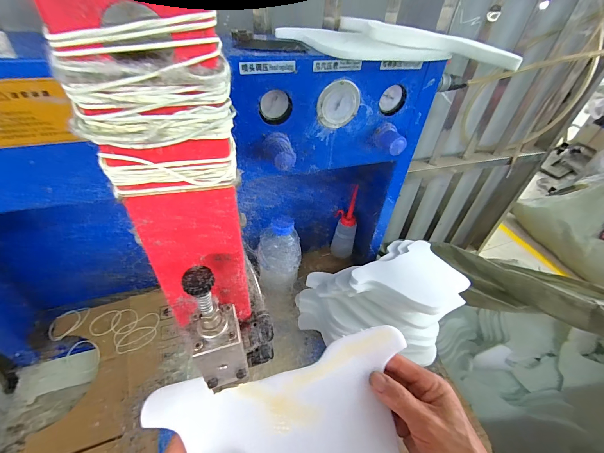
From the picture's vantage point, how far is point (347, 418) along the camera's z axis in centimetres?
28.6

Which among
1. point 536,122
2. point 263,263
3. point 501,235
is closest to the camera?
point 263,263

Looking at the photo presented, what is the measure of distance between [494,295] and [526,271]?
4.06 inches

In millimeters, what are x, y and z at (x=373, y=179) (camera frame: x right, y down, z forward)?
(149, -97, 604)

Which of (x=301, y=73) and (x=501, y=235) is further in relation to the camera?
(x=501, y=235)

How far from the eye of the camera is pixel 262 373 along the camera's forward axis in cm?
48.2

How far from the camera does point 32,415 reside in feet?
1.420

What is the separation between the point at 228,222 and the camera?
18.2cm

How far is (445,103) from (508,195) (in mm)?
444

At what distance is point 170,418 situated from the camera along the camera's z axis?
26.6 cm

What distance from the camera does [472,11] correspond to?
505 millimetres

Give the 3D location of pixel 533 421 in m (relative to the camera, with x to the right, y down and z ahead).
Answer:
(0.579, 0.486, 0.722)

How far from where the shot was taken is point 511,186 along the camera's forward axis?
84.6cm

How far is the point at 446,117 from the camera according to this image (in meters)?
0.622

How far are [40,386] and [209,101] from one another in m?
0.588

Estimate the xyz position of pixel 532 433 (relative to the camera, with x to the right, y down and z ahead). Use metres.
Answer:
(0.571, 0.514, 0.717)

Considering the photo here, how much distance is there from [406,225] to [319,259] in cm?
30.3

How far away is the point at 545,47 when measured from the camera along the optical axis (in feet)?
1.937

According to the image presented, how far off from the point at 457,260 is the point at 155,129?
27.83 inches

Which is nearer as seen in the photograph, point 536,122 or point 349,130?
point 349,130

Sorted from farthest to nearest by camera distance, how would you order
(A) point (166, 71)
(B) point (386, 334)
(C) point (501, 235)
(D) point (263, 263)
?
(C) point (501, 235)
(D) point (263, 263)
(B) point (386, 334)
(A) point (166, 71)

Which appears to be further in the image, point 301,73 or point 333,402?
point 301,73

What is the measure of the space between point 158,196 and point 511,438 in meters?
0.983
